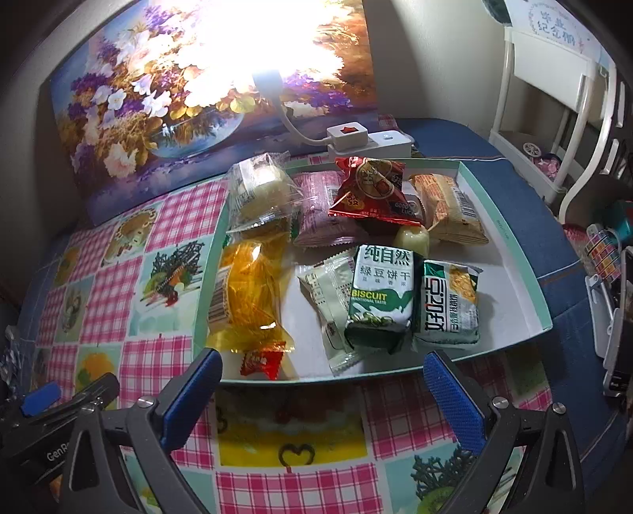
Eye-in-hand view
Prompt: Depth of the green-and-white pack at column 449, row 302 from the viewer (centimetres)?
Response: 15.9 cm

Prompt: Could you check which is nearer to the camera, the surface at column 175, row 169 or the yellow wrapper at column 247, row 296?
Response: the yellow wrapper at column 247, row 296

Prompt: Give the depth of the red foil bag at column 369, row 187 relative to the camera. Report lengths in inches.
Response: 7.3 in

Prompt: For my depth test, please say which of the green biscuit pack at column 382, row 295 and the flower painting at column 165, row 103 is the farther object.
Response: the flower painting

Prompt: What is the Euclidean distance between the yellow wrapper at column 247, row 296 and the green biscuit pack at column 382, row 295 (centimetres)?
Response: 9.2 cm

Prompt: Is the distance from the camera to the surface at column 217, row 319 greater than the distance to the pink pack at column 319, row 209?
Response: nope

